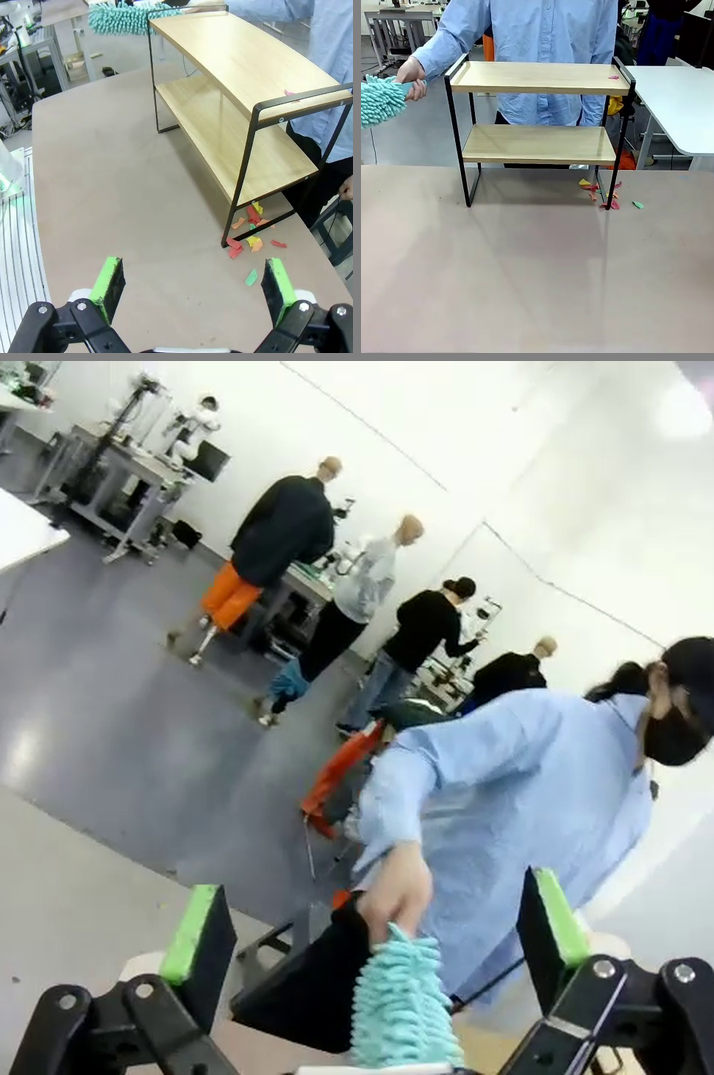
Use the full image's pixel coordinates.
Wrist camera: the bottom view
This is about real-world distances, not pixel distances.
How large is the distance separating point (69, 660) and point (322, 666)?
5.274ft

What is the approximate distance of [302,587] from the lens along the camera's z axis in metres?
3.86

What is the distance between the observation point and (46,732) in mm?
2045

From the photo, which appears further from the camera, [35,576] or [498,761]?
[35,576]

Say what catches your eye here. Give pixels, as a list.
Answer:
- teal microfibre duster [402, 1014]

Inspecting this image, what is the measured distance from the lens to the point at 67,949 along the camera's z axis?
4.450ft

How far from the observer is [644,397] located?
424.6 cm

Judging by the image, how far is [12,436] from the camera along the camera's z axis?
4.58 m

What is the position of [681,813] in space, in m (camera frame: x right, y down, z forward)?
(1.377, 0.397, 1.969)

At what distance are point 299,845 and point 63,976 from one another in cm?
152.8

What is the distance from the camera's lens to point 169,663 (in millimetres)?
3295

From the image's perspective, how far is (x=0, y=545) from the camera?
115.7 centimetres

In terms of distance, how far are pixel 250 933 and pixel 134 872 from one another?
0.51 meters

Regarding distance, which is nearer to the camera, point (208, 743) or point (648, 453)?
point (208, 743)

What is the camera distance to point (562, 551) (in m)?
5.72

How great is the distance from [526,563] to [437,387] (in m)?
2.34

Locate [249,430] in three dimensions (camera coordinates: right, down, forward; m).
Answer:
(-1.123, -3.083, 5.122)

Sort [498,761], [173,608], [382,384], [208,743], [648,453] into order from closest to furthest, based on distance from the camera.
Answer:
[498,761] → [208,743] → [173,608] → [648,453] → [382,384]
